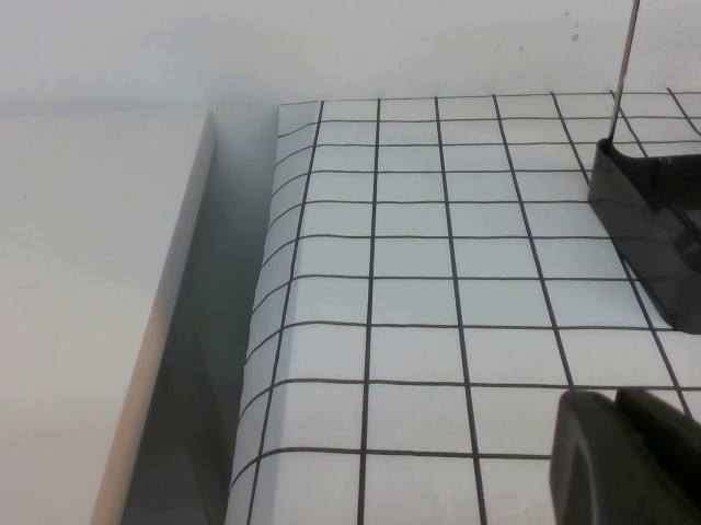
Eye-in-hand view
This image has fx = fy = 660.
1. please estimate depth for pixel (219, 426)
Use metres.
0.747 metres
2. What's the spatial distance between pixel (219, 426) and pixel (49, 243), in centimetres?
38.3 centimetres
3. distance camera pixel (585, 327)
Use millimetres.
332 millimetres
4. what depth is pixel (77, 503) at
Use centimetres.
27.2 centimetres
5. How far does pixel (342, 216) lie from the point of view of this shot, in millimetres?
417 millimetres
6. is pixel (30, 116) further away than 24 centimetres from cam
yep
